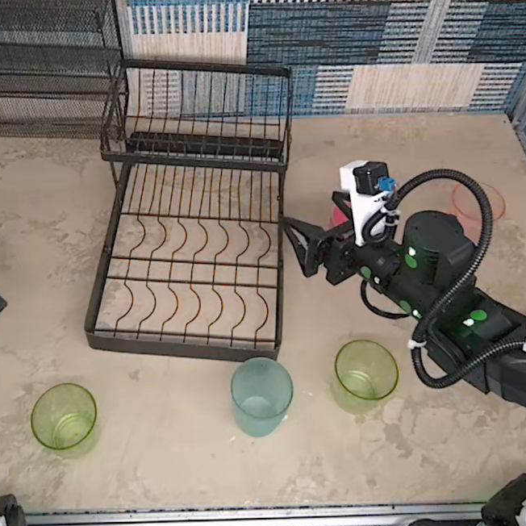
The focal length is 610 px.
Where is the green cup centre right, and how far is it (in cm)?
(366, 371), 89.7 cm
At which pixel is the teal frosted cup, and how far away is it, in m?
(263, 393), 0.862 m
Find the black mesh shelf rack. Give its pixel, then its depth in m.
(3, 44), 1.128 m
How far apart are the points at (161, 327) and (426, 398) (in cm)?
39.8
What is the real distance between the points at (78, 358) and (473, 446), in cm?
57.2
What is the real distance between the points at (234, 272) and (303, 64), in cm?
44.4
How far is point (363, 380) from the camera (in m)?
0.895
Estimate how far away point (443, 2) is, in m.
1.083
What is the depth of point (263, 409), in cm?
87.8
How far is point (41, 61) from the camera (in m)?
1.163
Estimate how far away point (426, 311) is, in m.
0.648
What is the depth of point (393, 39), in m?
1.149
